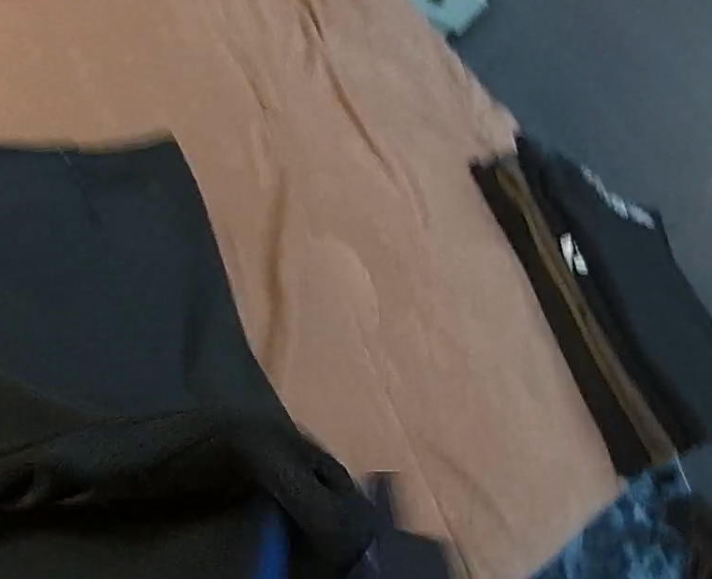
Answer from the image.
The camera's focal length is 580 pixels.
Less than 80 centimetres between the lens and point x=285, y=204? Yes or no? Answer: yes
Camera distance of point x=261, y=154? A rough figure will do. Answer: 41 centimetres or so.
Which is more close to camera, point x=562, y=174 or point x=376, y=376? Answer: Closer: point x=376, y=376
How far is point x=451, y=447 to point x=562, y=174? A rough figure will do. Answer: They're about 34 centimetres apart.
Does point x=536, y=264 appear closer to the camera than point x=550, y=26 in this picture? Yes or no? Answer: yes
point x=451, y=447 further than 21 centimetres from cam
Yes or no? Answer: yes
